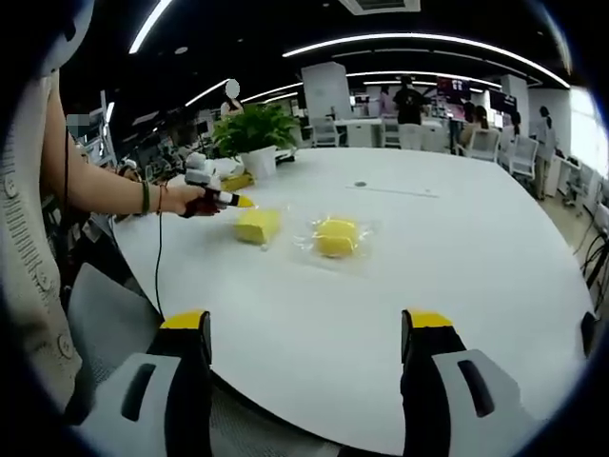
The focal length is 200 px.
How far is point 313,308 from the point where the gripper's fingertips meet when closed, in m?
0.15

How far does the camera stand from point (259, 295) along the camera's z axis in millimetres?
299

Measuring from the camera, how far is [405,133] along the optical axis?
236.9 centimetres

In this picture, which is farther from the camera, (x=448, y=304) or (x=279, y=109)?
(x=279, y=109)

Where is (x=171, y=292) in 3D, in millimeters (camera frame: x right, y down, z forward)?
(-268, 135, 321)

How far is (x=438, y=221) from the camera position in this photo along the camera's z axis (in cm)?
38.1

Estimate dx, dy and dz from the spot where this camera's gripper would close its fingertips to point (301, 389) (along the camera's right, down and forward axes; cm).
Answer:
(-1.6, 12.5, 3.8)

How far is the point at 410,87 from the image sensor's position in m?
2.00

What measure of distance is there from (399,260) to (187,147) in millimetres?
6137

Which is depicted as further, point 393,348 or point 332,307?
point 332,307

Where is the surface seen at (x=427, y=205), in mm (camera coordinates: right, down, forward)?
(312, -52, 446)

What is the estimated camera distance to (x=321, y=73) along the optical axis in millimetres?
4581

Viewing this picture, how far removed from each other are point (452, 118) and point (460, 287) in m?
3.37

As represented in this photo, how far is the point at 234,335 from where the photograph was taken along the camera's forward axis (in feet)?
0.78

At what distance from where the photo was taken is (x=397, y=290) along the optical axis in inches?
10.26

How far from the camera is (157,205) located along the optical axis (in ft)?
1.14

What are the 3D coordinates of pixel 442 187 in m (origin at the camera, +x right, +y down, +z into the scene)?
(0.433, -0.121, 0.520)

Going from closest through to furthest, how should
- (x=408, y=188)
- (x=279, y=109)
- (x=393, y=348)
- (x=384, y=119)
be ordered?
1. (x=393, y=348)
2. (x=408, y=188)
3. (x=279, y=109)
4. (x=384, y=119)

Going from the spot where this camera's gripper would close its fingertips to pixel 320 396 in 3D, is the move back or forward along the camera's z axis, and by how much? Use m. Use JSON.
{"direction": "forward", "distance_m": 0.028}

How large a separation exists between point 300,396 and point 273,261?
0.25 meters

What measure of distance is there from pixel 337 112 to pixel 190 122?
423.7 cm

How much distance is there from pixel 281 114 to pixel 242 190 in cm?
36.3

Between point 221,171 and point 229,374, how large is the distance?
3.868 feet

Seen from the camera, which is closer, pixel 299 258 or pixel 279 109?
pixel 299 258

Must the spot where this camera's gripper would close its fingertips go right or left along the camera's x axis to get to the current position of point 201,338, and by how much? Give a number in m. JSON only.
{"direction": "left", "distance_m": 0.060}

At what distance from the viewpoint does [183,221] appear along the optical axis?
2.004 feet

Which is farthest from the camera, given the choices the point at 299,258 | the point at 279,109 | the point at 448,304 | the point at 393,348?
the point at 279,109
